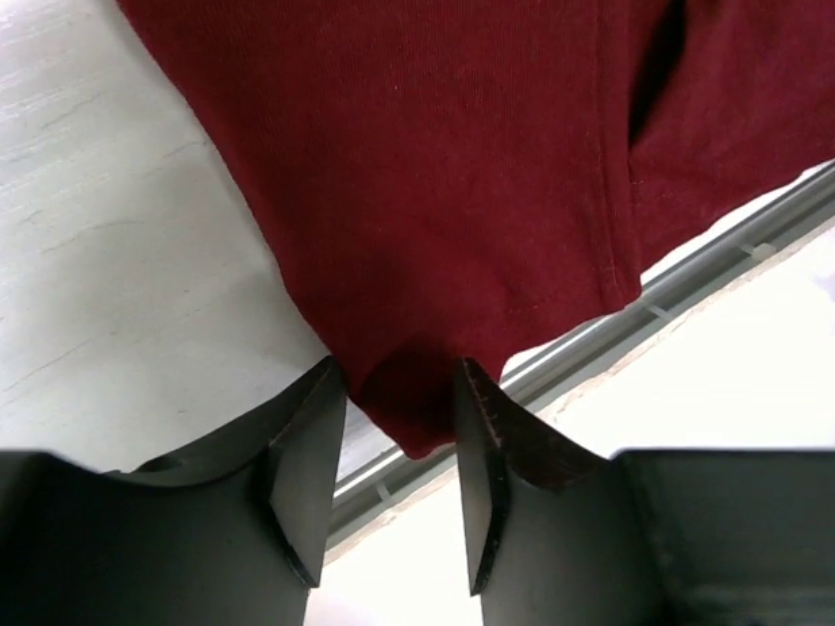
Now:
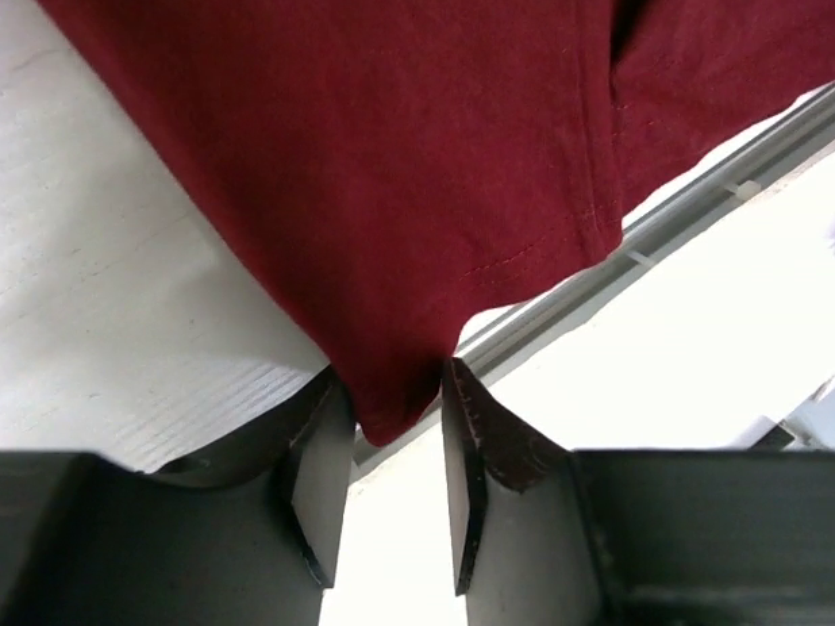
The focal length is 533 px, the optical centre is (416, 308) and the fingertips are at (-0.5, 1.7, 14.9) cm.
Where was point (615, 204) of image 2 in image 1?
[633, 262]
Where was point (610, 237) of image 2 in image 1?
[628, 290]
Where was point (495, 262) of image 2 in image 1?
[525, 307]
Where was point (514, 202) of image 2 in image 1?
[542, 255]
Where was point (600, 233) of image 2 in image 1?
[619, 285]
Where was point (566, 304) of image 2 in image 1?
[589, 353]
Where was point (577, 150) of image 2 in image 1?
[598, 214]
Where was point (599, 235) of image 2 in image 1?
[618, 288]
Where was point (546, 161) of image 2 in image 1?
[571, 222]
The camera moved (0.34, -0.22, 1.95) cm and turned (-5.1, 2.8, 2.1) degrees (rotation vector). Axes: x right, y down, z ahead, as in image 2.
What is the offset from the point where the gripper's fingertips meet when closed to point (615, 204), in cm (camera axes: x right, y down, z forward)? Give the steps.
Match in image 1: (633, 262)
Lens distortion: small
Without the rotation = (633, 262) rotated by (5.1, -2.8, -2.1) degrees = (603, 208)
Shift in x = 603 − 615 = -12 px
Pixels from centre = 603 − 416 = 187 px
Depth = (focal length × move right − pixels from centre × move ahead) ÷ shift = (533 × 0.34 − 187 × 1.95) ÷ (-12) = (181.22 − 364.65) ÷ (-12) = -183.43 ÷ (-12) = 15.3 cm
Right of the camera = (x − centre x) × depth ÷ focal length = (615 − 416) × 15.3 ÷ 533 = 5.7 cm
Down from the camera = (y − centre y) × depth ÷ focal length = (204 − 308) × 15.3 ÷ 533 = -3.0 cm
From the fingertips = (right, down, depth) − fingertips = (5.7, -3.0, 15.3) − (-0.5, 1.7, 14.9) = (6.2, -4.7, 0.4) cm
Between the fingers? no
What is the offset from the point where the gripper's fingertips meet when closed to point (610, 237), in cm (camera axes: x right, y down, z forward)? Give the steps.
Match in image 1: (628, 290)
Lens distortion: small, but the parallax is too slight for a reliable depth
Depth ≈ 16.0 cm
Right of the camera = (x − centre x) × depth ÷ focal length = (610 − 416) × 16.0 ÷ 533 = 5.8 cm
Down from the camera = (y − centre y) × depth ÷ focal length = (237 − 308) × 16.0 ÷ 533 = -2.1 cm
From the fingertips = (right, down, depth) − fingertips = (5.8, -2.1, 16.0) − (-0.5, 1.7, 14.9) = (6.3, -3.8, 1.1) cm
Between the fingers? no
